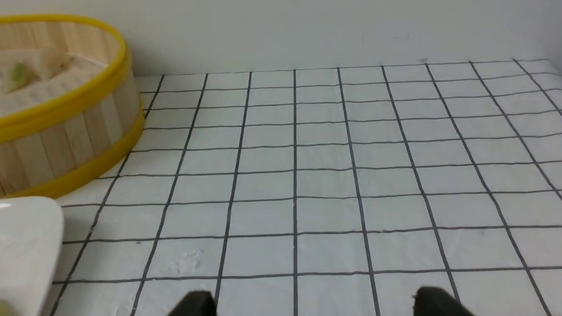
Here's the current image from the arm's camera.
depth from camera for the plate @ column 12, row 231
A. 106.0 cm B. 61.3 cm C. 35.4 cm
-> C.
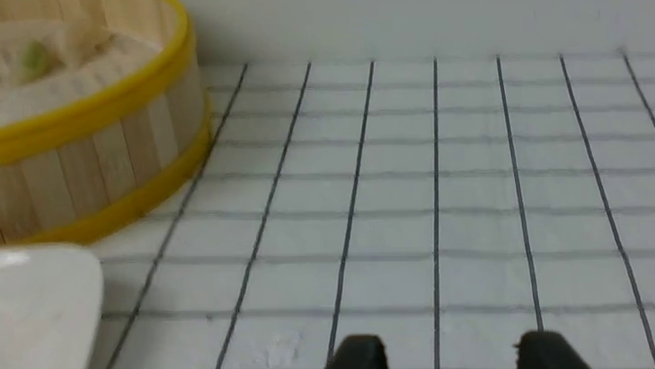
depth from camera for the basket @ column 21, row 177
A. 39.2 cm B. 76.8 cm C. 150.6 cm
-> A.
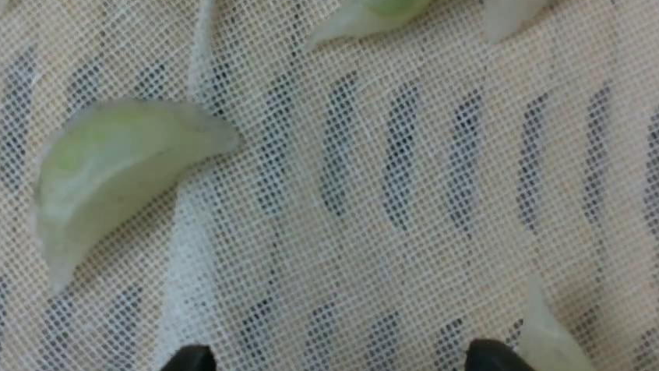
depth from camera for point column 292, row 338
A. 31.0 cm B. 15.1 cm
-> B.
